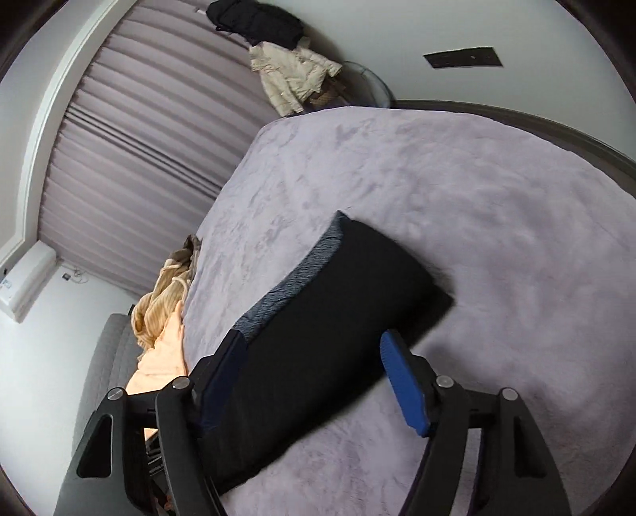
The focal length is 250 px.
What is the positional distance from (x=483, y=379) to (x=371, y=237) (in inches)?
5.55

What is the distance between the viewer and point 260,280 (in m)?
0.35

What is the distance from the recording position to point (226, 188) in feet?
4.13

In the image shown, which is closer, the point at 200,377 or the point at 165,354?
the point at 200,377

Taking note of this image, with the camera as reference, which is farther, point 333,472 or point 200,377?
point 333,472

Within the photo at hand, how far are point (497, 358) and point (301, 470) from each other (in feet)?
0.58

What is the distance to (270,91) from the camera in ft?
4.80

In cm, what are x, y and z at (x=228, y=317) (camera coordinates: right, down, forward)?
(-14.5, 8.0, 40.2)

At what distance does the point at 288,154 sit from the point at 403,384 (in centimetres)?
56.9

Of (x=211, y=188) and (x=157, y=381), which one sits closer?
(x=157, y=381)

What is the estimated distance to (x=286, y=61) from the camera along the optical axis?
44.73 inches

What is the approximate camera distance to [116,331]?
152.2 cm

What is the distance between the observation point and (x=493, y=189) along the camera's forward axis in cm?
13.4

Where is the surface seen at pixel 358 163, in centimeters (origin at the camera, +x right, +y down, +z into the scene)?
(5.7, -13.2, 27.6)

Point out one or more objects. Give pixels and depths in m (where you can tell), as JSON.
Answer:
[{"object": "lilac plush bed", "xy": [497, 222], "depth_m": 0.126}, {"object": "black folded fabric pants", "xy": [338, 302]}]

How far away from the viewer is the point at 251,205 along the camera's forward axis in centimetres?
60.8

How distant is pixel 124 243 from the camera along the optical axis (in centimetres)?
174.0

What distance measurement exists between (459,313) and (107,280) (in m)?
2.86
